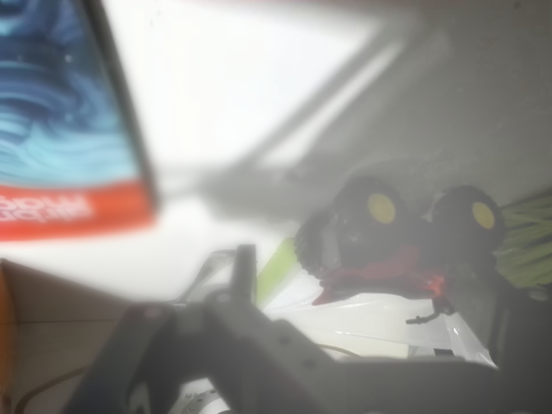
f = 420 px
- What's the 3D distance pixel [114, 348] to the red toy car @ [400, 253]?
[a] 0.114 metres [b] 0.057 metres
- a
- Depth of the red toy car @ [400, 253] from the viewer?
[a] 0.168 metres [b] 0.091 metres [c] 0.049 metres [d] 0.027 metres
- a
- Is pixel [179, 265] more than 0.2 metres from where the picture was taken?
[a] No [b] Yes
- b
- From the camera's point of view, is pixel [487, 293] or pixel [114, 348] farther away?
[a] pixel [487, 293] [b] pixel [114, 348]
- a
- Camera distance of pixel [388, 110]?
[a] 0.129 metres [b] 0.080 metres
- a
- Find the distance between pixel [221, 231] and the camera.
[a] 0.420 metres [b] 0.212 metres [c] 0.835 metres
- b
